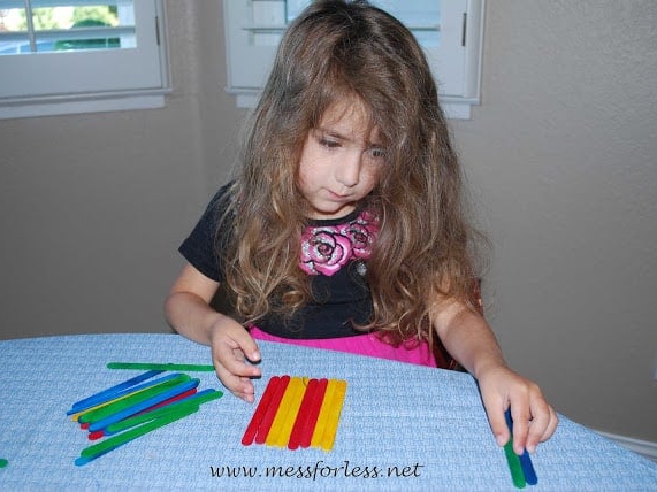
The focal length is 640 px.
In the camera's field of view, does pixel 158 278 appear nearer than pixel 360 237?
No

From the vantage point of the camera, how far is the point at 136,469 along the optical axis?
66 cm

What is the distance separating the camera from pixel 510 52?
4.75 ft

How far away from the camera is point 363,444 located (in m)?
0.69

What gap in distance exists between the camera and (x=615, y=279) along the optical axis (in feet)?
4.92

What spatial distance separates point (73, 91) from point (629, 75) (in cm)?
133

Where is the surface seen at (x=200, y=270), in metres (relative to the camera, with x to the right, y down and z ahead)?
(-0.22, 0.04, 1.12)

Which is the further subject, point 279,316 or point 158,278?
point 158,278

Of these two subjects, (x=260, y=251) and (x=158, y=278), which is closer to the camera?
(x=260, y=251)

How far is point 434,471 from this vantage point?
652 millimetres

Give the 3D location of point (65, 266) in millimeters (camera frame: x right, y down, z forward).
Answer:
(-729, 56, 1754)

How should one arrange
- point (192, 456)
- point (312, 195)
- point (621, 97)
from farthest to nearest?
point (621, 97) > point (312, 195) > point (192, 456)

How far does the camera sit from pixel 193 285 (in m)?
1.11

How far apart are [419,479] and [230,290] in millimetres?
632

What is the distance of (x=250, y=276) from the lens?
1.07 meters

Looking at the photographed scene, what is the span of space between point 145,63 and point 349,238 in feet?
3.02

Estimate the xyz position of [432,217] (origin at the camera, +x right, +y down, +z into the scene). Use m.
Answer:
(0.17, -0.05, 1.07)

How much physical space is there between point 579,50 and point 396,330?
0.77 meters

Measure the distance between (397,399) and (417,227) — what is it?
1.21 feet

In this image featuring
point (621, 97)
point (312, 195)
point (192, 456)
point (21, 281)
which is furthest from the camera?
point (21, 281)

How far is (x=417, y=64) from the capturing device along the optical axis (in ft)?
3.22

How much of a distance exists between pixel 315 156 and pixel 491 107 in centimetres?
68

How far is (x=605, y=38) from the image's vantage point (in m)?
1.37
